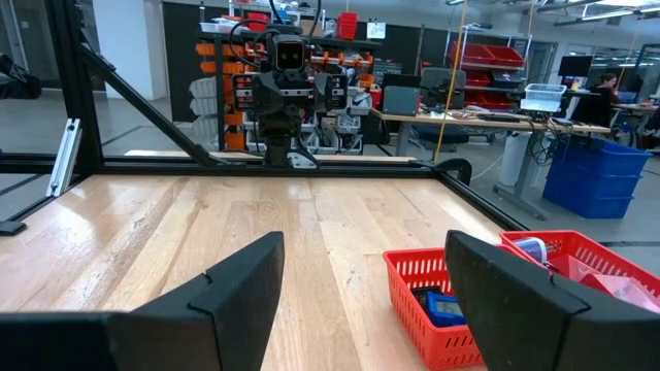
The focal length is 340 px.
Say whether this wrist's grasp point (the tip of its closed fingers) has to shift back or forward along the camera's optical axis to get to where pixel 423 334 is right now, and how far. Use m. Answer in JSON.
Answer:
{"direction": "forward", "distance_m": 0.174}

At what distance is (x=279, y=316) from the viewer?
330mm

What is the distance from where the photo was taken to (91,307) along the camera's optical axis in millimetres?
322

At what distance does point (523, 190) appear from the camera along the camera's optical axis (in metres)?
2.867

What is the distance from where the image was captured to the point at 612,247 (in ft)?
7.572

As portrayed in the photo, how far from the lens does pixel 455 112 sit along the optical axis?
8.302ft

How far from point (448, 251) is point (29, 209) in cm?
63.4

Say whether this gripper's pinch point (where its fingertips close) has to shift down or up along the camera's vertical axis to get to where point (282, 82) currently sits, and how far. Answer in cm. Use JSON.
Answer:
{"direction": "up", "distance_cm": 18.2}

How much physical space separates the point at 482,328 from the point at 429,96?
9.054ft

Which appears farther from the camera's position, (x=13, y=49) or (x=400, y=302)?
(x=13, y=49)

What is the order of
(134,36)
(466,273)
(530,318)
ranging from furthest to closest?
(134,36) > (466,273) > (530,318)

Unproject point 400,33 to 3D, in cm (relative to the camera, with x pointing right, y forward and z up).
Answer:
(84.5, 406.3, 187.8)

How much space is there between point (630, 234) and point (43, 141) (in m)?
4.821

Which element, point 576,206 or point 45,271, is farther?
point 576,206

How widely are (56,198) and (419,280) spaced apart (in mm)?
587

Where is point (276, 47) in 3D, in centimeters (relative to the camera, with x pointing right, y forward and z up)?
(-8.4, 50.9, 21.3)

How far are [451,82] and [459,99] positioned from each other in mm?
459

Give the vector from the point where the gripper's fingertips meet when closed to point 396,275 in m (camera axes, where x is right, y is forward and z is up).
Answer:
(0.052, 0.214, -0.068)

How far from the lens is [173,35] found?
3.419 metres

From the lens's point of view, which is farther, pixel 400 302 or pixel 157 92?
pixel 157 92

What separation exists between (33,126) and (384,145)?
3.488 metres

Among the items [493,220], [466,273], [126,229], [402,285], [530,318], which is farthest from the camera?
[493,220]

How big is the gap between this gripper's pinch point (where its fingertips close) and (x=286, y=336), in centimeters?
23.8

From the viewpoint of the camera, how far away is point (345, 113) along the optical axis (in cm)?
227.3

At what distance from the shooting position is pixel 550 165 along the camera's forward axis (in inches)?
120.12

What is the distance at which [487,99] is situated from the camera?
3.539m

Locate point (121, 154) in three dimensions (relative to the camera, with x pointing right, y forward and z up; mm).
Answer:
(-467, 734, 72)
